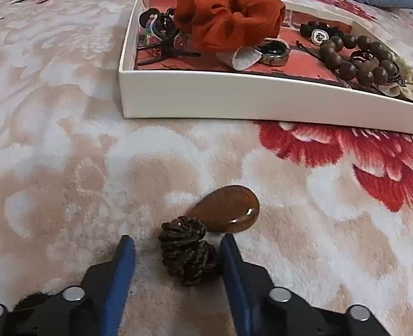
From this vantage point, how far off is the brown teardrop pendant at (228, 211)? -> 13.1 cm
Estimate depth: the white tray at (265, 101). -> 17.0 cm
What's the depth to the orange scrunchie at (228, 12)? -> 18.0 cm
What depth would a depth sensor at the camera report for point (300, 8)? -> 33.7 cm
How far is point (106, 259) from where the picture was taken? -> 11.1 cm
